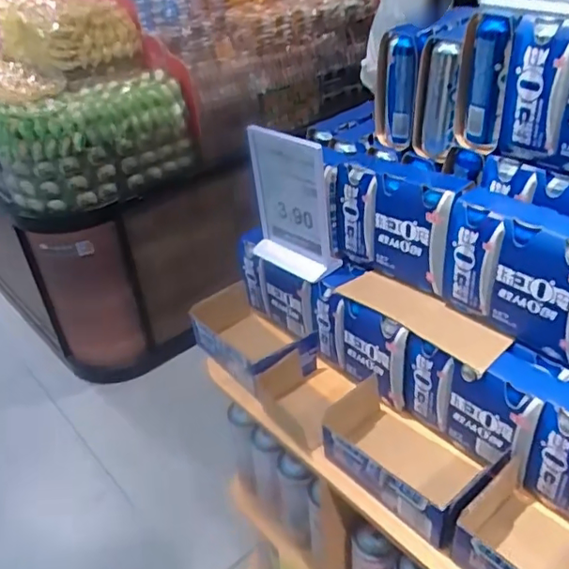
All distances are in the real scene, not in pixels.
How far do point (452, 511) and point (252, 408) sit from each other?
14.83 inches

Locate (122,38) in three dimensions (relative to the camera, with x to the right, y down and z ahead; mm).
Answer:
(-617, -939, 2186)

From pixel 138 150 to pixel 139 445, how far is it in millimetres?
979

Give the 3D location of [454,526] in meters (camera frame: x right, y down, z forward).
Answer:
(0.197, 0.279, 0.662)

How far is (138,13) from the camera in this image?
2.147m

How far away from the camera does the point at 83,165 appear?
5.653ft

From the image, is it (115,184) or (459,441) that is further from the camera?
(115,184)

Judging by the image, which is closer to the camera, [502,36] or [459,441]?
[502,36]

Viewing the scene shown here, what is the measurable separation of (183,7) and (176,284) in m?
1.007

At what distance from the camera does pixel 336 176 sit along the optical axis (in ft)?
2.843

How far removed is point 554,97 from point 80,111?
1.491m

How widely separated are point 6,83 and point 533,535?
2.242m

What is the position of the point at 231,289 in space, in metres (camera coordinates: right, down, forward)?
(-0.096, 0.009, 1.040)

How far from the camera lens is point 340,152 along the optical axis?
3.005 ft

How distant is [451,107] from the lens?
0.777 meters

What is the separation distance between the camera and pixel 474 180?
77.3cm

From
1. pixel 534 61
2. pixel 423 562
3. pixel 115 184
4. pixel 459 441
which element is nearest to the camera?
pixel 534 61

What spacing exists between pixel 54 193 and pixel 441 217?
4.514 ft

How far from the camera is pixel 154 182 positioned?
1890 millimetres

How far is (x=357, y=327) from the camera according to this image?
0.869m

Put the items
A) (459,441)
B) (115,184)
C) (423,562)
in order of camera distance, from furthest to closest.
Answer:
1. (115,184)
2. (459,441)
3. (423,562)

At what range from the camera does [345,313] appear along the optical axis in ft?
2.898

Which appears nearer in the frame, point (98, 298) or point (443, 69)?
point (443, 69)
